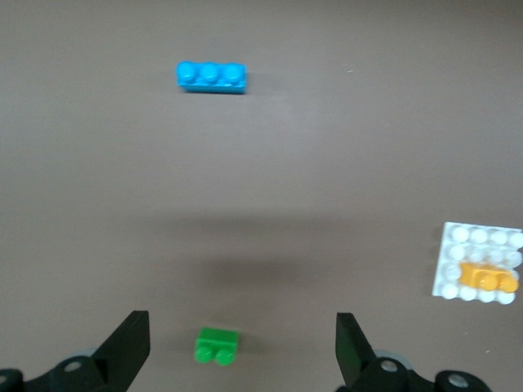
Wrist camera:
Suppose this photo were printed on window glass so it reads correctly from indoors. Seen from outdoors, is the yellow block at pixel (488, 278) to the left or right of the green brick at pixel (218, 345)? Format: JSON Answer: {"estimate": "left"}
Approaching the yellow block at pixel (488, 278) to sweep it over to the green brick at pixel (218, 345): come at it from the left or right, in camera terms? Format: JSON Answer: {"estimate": "right"}
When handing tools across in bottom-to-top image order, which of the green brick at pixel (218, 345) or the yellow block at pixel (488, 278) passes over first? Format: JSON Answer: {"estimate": "the green brick"}
